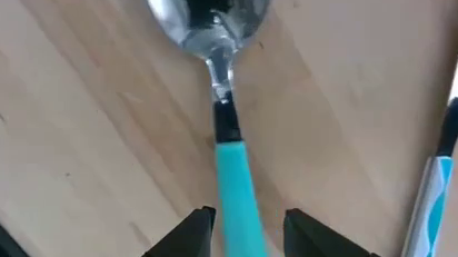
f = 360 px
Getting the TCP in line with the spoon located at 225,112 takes 9 millimeters to the left and 30 millimeters up.
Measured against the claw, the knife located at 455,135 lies right.
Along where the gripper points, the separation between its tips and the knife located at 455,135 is 23 millimeters.
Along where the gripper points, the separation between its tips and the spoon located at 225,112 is 26 millimeters.
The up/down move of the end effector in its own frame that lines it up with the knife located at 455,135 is 23 millimeters up.
